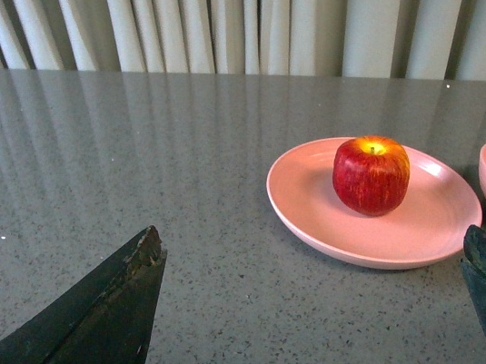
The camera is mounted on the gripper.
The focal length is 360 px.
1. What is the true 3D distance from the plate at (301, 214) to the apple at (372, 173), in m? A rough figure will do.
About 0.08 m
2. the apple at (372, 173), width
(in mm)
About 65 mm
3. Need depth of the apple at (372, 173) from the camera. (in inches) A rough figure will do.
About 12 in
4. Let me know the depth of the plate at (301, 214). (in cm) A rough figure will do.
About 34 cm
